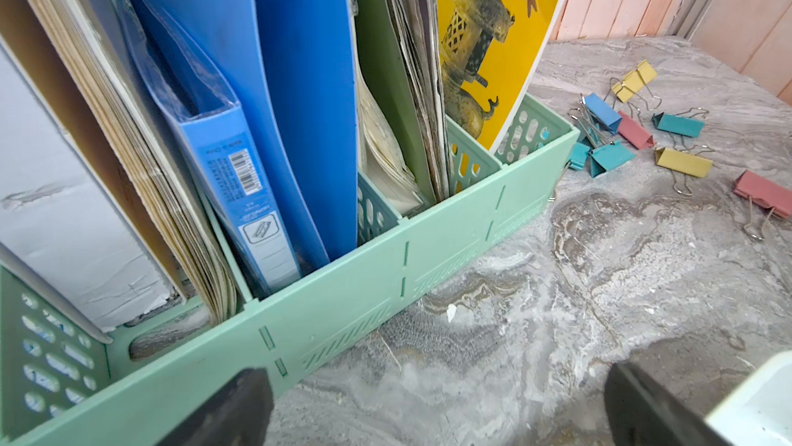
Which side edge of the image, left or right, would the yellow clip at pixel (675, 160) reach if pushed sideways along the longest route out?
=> left
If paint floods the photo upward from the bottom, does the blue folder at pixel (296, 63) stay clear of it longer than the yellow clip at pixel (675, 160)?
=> yes
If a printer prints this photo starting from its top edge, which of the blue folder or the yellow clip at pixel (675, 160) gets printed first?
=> the blue folder
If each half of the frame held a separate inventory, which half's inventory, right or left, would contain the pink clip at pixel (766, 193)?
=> right
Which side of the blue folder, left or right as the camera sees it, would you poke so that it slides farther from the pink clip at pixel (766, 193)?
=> right
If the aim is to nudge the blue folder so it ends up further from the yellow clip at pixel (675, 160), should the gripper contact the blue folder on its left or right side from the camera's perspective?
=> right
